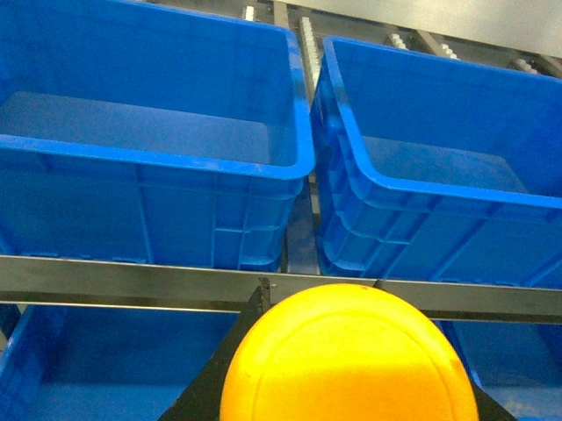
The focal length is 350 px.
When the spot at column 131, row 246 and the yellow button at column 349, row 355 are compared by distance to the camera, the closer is the yellow button at column 349, row 355.
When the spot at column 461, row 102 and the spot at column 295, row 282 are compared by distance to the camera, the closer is the spot at column 295, row 282.
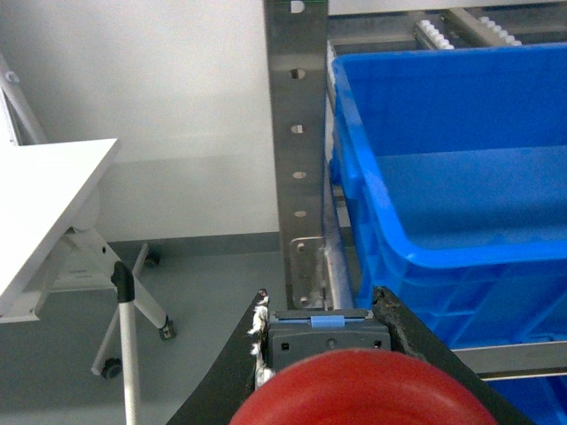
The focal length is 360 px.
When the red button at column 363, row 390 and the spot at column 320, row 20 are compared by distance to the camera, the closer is the red button at column 363, row 390.
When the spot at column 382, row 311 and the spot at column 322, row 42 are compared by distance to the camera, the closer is the spot at column 382, row 311.
